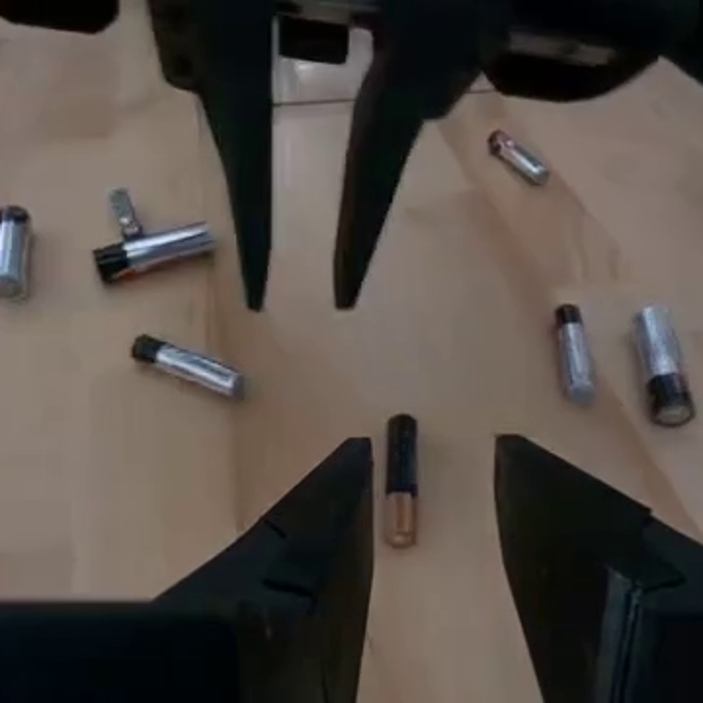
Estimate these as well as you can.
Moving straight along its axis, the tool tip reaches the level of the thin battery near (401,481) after 7.6 centimetres.
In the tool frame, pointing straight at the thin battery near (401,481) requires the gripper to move down.
